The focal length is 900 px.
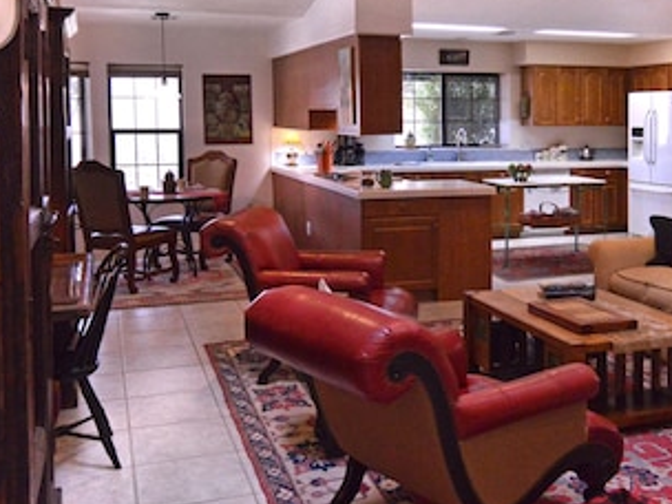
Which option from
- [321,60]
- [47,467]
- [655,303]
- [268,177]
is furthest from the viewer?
[268,177]

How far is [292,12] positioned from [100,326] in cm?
577

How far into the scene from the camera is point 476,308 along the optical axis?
4.68 metres

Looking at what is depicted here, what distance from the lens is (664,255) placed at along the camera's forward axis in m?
5.40

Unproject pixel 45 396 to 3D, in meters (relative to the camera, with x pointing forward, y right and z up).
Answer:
(2.84, -0.87, -0.44)

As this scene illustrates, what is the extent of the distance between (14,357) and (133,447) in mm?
2067

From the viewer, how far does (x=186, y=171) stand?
34.0 ft

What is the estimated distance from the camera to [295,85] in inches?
368

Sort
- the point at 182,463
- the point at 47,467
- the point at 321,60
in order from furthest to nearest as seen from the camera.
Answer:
the point at 321,60 > the point at 182,463 > the point at 47,467

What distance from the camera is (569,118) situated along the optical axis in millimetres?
11271

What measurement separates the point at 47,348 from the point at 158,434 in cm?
146

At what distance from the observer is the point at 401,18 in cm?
702

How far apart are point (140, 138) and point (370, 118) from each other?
4002 millimetres

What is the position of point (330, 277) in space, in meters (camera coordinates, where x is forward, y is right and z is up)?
(4.83, -0.02, -0.14)

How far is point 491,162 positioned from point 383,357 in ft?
29.6

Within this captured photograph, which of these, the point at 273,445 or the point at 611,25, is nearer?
the point at 273,445

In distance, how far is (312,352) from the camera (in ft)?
8.00

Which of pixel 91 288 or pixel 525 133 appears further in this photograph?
pixel 525 133

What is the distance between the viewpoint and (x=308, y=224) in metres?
8.57

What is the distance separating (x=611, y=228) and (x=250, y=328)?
361 inches

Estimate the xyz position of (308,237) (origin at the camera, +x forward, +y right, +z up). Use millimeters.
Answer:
(8589, -247, 132)

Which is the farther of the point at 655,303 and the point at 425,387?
the point at 655,303

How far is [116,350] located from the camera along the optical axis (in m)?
5.75
